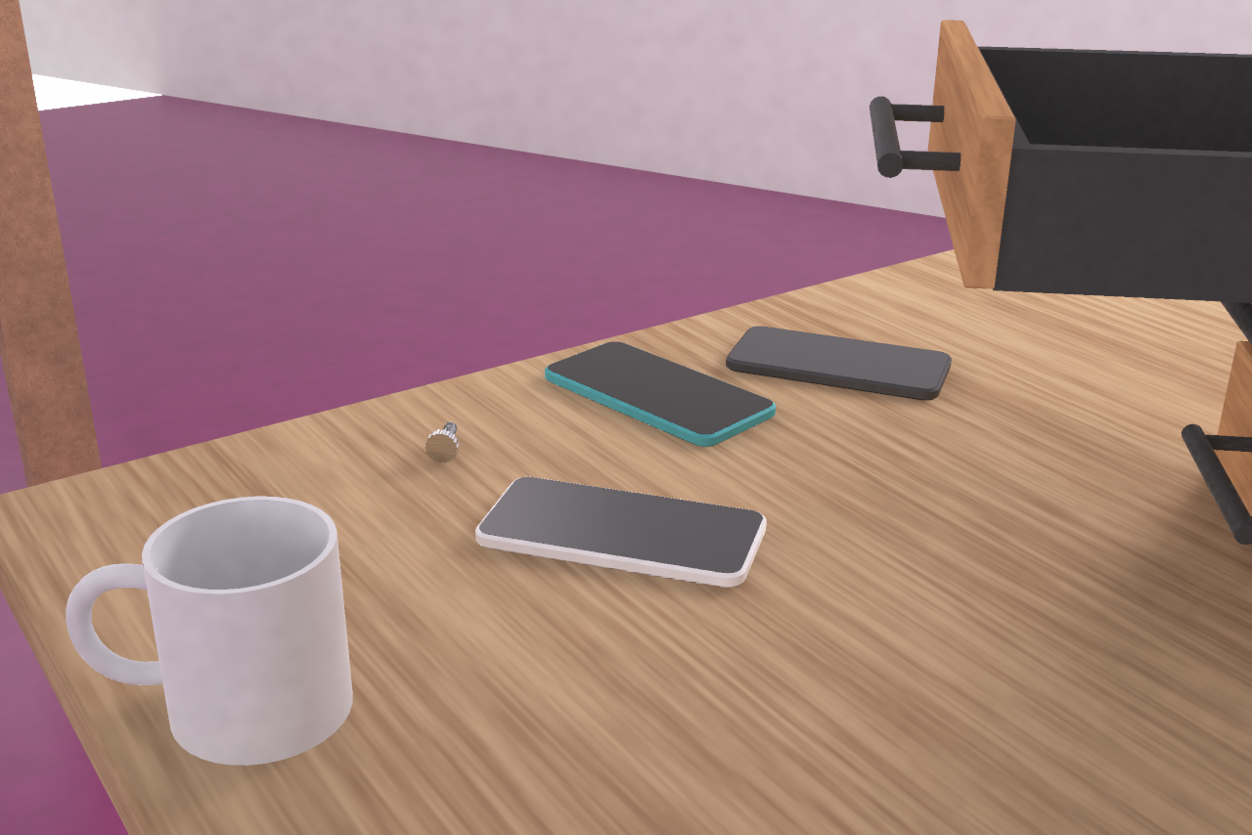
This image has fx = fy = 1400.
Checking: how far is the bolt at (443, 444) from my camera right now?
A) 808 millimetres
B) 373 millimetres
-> A)
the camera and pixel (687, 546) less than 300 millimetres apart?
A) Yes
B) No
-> B)
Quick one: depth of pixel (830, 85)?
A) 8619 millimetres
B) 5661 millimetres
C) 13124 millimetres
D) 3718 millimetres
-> D)
